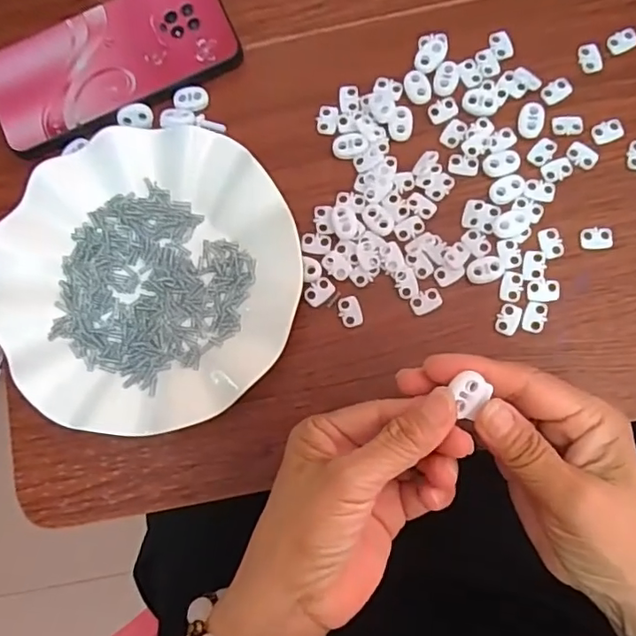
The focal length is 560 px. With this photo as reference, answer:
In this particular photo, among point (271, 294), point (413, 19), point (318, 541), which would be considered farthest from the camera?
point (413, 19)

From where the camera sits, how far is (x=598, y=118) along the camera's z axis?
356mm

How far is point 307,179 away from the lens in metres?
0.366

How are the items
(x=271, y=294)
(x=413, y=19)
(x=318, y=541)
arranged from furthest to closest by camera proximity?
(x=413, y=19), (x=271, y=294), (x=318, y=541)

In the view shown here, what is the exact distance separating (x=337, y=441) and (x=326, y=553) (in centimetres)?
5.6

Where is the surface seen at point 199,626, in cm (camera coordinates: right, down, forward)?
(-5.1, 13.3, 23.4)

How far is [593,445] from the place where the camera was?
0.801ft

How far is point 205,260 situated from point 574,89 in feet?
0.848

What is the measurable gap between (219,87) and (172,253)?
0.120 m

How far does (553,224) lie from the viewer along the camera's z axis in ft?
1.130

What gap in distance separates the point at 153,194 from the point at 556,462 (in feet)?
0.934

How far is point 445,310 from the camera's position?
0.342 metres

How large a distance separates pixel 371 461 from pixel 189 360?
5.92 inches

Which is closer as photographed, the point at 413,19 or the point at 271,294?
the point at 271,294

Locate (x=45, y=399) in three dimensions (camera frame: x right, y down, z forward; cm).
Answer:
(-15.9, 4.8, 33.0)

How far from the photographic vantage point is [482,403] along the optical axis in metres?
0.247

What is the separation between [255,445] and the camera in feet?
1.098

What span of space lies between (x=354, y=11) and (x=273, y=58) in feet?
0.205

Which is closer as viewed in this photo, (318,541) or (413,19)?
(318,541)

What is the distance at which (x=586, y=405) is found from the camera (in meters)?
0.246

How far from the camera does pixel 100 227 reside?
36.4 centimetres

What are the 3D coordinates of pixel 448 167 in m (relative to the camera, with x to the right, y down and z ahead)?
(0.083, -0.094, 0.358)
